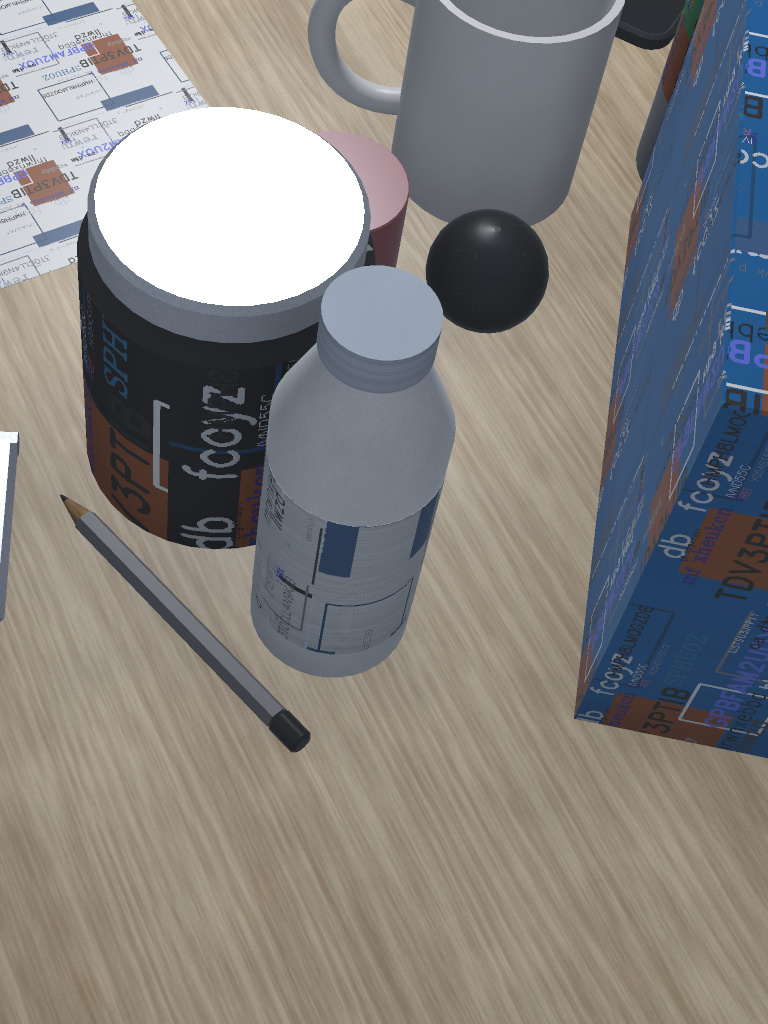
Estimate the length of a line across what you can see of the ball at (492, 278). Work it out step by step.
Actual size ~ 4.2 cm
Edges: (460, 216), (517, 324)
Apparent size = sqrt((517 - 460)**2 + (324 - 216)**2) = 122 px
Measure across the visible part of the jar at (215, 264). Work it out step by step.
Actual size ~ 13.3 cm
Edges: (113, 504), (278, 116)
Apparent size = sqrt((278 - 113)**2 + (504 - 116)**2) = 422 px
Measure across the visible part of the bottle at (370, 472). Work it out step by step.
Actual size ~ 4.8 cm
Edges: (264, 461), (443, 481)
Apparent size = sqrt((443 - 264)**2 + (481 - 461)**2) = 180 px
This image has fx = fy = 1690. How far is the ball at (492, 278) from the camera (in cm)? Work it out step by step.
Distance = focal length * actual size / apparent size = 1690 * 4.2 / 122 = 58.2 cm
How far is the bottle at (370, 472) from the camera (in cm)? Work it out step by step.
Distance = focal length * actual size / apparent size = 1690 * 4.8 / 180 = 45.1 cm
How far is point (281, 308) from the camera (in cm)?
44.3
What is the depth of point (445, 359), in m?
0.590
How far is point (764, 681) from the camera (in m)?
0.481
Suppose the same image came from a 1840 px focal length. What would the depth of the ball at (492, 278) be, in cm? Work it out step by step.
Distance = focal length * actual size / apparent size = 1840 * 4.2 / 122 = 63.3 cm
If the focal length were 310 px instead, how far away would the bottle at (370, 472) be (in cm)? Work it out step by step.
Distance = focal length * actual size / apparent size = 310 * 4.8 / 180 = 8.3 cm
